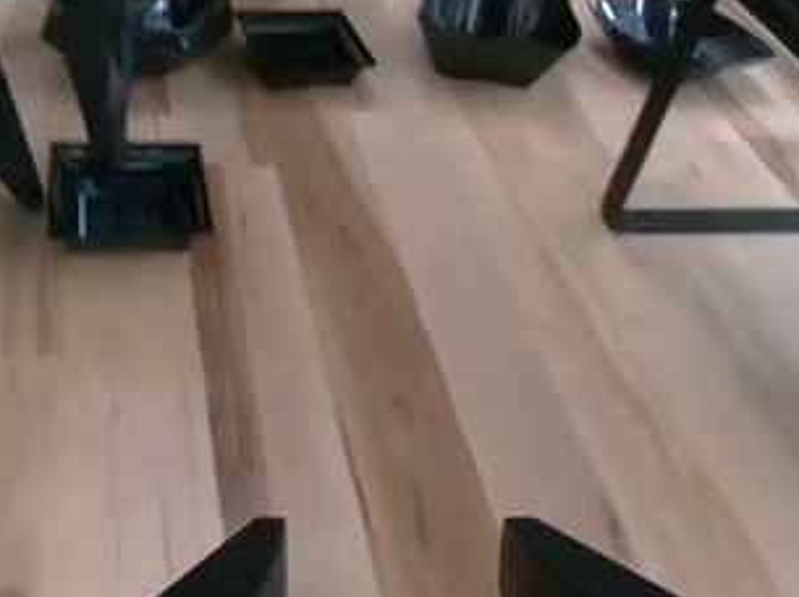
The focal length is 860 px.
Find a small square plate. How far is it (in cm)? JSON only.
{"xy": [305, 48], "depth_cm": 44.4}
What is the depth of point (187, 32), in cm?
42.4
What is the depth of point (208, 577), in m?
0.086
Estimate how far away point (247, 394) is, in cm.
29.9
